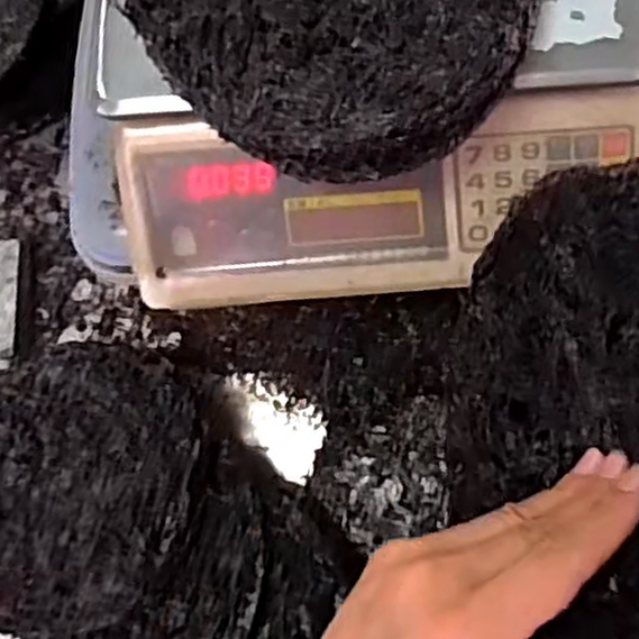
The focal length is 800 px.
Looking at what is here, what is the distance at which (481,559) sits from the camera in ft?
0.901

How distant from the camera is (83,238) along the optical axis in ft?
1.964

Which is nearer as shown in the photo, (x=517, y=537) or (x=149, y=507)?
(x=517, y=537)

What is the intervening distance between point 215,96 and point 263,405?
351 millimetres

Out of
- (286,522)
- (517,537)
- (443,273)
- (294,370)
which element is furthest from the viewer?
(294,370)

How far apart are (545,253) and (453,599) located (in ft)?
0.511

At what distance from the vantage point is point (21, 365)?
27.25 inches

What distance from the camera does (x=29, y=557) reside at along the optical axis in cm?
65.3

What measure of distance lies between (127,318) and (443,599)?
0.517 metres

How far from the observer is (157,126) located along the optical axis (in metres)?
0.479

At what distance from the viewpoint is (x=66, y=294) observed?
74.3cm

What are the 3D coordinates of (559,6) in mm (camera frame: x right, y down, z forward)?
(137, -180, 427)

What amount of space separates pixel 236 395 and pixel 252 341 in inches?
1.79

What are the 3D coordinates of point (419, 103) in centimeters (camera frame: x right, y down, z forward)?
(4.8, -10.5, 38.1)

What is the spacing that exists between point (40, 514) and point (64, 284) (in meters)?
0.193

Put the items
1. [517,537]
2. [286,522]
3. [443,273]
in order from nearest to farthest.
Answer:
[517,537] → [443,273] → [286,522]

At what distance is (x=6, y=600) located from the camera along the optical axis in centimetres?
65.0

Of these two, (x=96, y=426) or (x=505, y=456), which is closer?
(x=505, y=456)

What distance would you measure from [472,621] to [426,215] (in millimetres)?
282

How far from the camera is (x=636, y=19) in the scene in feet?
1.373

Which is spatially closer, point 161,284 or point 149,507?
point 161,284

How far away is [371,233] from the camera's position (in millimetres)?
498

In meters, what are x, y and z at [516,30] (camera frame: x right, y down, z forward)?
(0.099, -0.147, 0.383)
